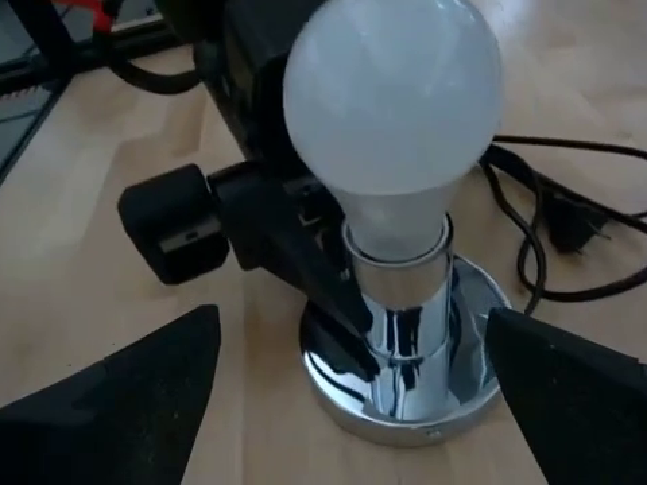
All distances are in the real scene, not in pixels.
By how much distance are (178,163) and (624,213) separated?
326mm

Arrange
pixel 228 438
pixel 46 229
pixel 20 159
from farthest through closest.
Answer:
pixel 20 159, pixel 46 229, pixel 228 438

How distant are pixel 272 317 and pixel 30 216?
0.881ft

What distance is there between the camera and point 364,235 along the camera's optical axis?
0.15 metres

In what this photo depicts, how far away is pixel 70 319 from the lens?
0.877 ft

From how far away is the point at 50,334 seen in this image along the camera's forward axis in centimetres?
26.1

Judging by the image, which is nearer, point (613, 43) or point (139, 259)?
point (139, 259)

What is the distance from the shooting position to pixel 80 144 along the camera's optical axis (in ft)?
1.50

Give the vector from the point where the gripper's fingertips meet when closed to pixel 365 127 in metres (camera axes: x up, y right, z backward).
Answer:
(0.049, 0.003, -0.004)

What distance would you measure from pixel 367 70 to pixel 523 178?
19.5cm

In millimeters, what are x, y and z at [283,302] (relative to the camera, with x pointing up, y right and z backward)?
(-33, -22, -246)

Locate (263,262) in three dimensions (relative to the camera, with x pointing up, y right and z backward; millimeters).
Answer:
(-9, -29, -212)

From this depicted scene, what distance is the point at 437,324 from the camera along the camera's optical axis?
185 millimetres

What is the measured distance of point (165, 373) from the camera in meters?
0.07

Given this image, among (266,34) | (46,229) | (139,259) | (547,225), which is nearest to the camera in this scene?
(266,34)

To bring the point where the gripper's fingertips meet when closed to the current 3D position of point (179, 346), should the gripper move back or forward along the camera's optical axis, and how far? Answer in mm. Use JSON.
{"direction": "back", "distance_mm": 28}

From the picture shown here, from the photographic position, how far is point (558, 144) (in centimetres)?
29.1

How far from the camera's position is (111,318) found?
0.857 ft

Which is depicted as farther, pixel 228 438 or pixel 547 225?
pixel 547 225

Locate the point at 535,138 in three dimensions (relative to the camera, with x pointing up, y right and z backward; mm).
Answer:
(70, 141, -295)

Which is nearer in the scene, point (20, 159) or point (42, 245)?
point (42, 245)

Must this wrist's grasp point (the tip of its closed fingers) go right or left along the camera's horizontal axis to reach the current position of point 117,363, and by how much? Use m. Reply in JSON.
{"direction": "left", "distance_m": 0.042}

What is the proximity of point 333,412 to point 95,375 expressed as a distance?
5.33 inches

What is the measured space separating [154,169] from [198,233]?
207mm

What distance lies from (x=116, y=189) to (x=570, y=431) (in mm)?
379

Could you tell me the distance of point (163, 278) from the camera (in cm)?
21.6

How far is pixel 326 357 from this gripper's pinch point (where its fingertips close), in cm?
9.6
